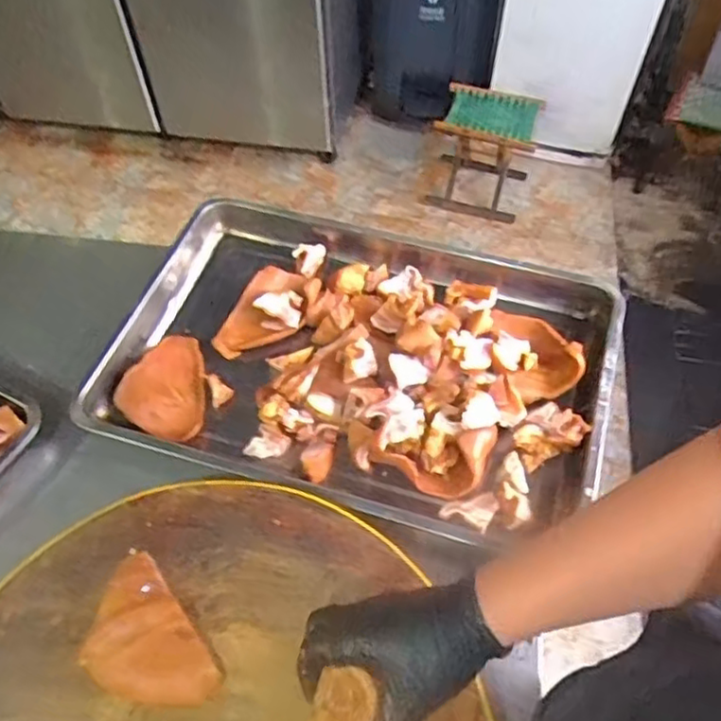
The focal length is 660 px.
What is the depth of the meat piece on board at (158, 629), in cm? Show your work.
Opposite edges: (120, 562), (208, 699)
True span ≈ 13.9 cm
Apparent span = √((208 - 120)² + (699 - 562)²) = 163 px
Distance from the camera = focal length · true span / apparent span = 660 · 13.9 / 163 = 56.3 cm
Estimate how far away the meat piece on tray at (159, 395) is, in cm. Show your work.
Opposite edges: (177, 334), (176, 442)
True span ≈ 13.4 cm
Apparent span = √((177 - 176)² + (442 - 334)²) = 108 px
Distance from the camera = focal length · true span / apparent span = 660 · 13.4 / 108 = 81.9 cm
